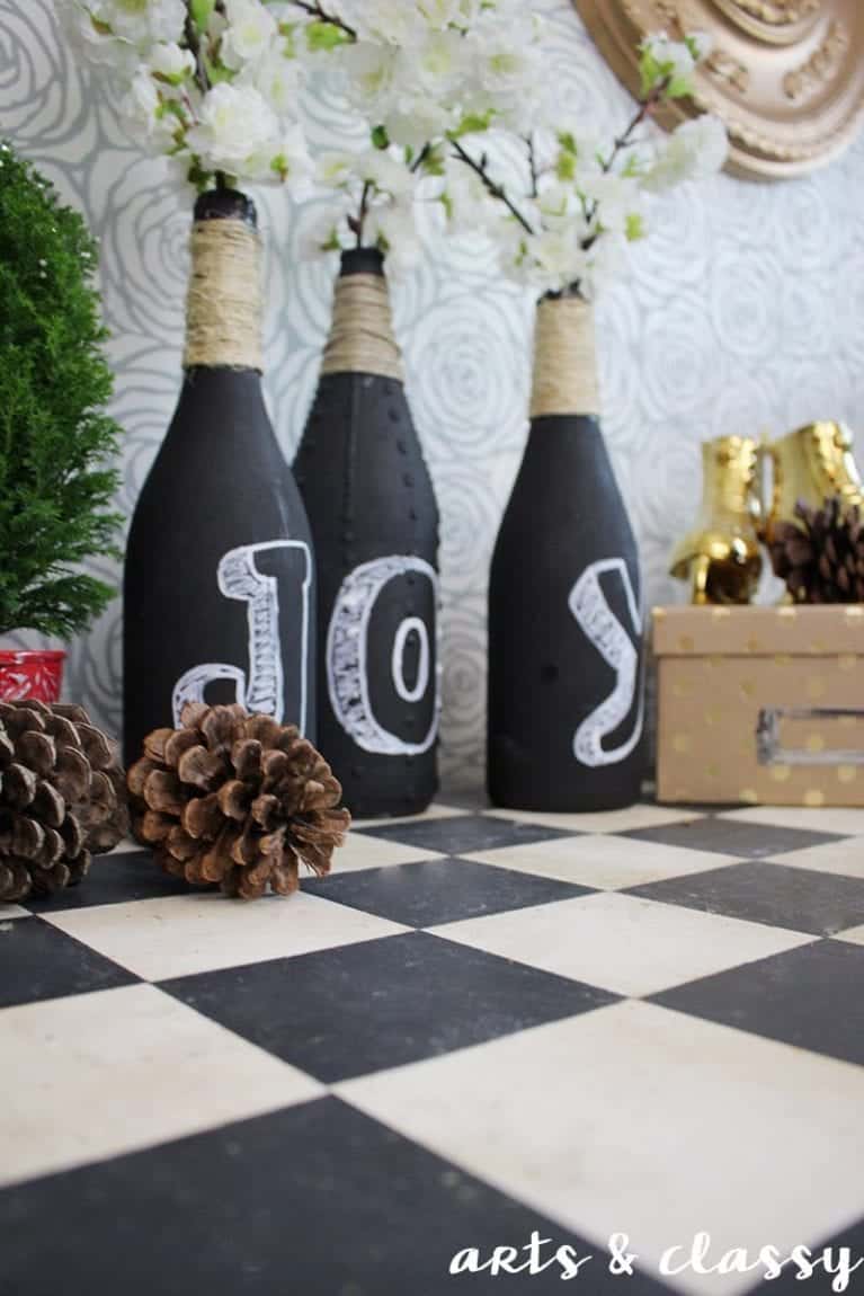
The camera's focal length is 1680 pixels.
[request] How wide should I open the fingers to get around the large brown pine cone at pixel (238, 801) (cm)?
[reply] About 9.2 centimeters.
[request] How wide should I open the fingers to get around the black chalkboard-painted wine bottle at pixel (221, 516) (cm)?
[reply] About 8.2 centimeters.
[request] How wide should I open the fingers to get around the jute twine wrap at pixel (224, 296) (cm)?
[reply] About 3.6 centimeters.
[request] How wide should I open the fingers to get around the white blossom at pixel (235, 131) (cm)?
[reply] About 4.7 centimeters.
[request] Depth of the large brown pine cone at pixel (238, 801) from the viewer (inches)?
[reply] About 27.3 inches.
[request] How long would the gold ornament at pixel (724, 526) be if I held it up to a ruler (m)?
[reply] About 0.107 meters.
